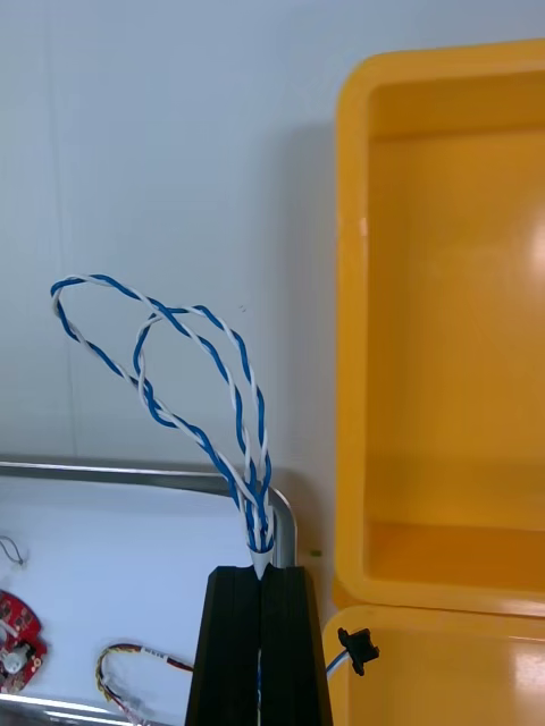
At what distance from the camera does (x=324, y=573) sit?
33.9cm

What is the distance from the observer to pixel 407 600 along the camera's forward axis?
26.3cm

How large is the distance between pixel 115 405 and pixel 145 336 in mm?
61

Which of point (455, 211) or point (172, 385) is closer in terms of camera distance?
point (455, 211)

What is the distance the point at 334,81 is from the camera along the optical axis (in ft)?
0.962

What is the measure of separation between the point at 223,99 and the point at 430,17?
14.1cm

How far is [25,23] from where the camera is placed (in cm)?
32.0

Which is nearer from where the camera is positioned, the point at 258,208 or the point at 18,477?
the point at 258,208

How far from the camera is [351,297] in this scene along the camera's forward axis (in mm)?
244

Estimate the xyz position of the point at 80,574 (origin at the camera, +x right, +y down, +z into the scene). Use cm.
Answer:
(-15.2, 17.6, 36.9)

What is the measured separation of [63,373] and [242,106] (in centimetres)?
23.8

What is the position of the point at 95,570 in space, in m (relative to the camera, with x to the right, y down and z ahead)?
(-0.137, 0.171, 0.366)

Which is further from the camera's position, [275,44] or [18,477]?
[18,477]

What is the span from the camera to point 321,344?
317mm

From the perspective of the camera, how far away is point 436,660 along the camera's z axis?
0.332 m

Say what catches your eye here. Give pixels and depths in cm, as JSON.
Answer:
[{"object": "orange bin wall", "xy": [353, 342], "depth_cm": 24.7}, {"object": "black connector", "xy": [358, 648], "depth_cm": 25.0}]

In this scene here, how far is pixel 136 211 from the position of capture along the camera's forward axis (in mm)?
325

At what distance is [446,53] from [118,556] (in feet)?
1.314
